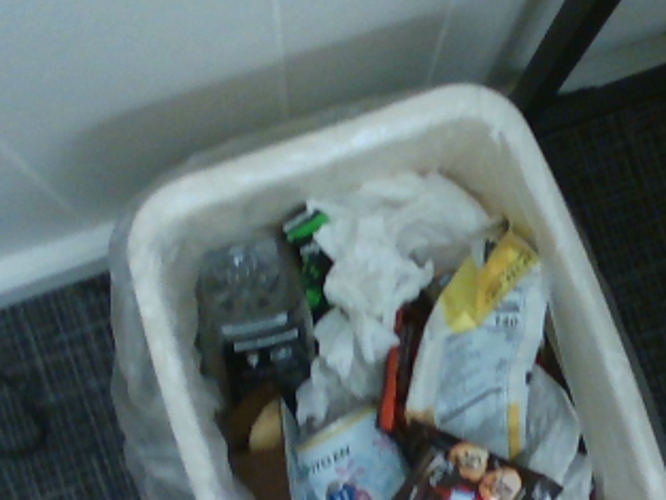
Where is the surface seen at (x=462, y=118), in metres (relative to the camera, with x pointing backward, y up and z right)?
(-0.828, 0.084, 0.083)

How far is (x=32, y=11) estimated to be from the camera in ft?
2.231

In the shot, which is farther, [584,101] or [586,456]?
[584,101]

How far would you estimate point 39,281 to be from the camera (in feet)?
3.818

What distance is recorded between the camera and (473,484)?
2.550ft

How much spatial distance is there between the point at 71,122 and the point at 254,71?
12.6 cm

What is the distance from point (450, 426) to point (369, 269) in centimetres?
11.7

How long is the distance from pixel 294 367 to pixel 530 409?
0.160m

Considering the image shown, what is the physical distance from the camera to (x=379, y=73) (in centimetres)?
99.2

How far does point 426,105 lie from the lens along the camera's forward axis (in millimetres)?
822

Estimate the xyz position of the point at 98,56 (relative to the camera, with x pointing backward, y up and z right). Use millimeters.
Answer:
(-765, 111, -134)

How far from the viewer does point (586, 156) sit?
4.315 ft

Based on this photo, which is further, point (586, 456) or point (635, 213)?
point (635, 213)

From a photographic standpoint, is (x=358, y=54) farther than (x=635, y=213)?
No

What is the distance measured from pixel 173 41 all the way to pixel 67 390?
0.512 metres

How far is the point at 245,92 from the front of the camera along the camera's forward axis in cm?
92.0

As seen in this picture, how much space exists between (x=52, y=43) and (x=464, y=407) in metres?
0.334

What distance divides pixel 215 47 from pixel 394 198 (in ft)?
0.515

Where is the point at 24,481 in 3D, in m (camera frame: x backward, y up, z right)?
(-1.184, -0.212, -0.281)

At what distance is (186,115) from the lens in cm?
92.2

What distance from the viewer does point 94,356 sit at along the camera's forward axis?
1.205m
